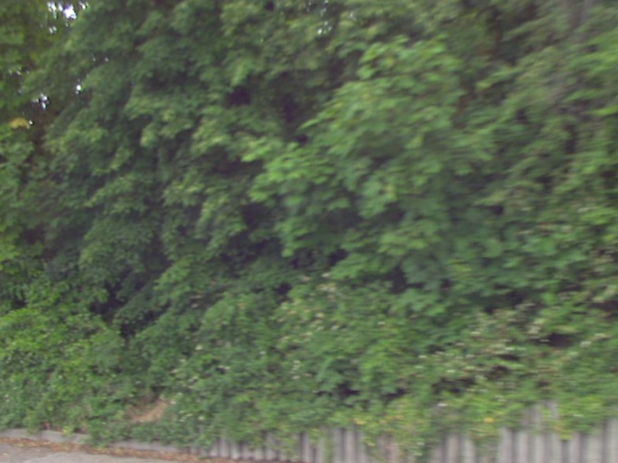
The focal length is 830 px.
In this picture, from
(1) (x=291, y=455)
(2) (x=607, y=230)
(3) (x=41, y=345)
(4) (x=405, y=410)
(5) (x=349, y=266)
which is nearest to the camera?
(2) (x=607, y=230)

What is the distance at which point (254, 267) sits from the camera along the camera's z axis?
10.3 meters

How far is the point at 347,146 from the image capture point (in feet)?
27.1

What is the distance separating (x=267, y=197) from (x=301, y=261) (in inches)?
52.9

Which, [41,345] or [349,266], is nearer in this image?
[349,266]

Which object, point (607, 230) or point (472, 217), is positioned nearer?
point (607, 230)

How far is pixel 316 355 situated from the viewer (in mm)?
9047

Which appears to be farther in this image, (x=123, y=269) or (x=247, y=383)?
(x=123, y=269)

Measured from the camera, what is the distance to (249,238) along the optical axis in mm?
10373

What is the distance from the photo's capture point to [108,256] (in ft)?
35.7

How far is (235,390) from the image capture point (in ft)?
31.7

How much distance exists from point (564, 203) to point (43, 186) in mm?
6880

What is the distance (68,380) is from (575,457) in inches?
266

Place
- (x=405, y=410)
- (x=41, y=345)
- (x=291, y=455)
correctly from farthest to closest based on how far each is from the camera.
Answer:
(x=41, y=345) > (x=291, y=455) > (x=405, y=410)

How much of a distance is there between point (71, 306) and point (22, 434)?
189 centimetres

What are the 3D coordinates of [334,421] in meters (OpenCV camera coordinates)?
(0.27, 1.99, 8.86)

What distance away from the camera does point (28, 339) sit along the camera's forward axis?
11.7 m

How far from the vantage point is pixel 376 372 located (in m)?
8.69

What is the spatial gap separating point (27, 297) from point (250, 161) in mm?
4478

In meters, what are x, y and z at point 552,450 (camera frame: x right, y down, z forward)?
(2.26, 1.98, 7.72)

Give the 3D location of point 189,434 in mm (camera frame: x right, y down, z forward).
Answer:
(-1450, 2392, 9876)

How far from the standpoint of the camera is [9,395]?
11697 millimetres

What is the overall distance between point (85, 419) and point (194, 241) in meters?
2.77
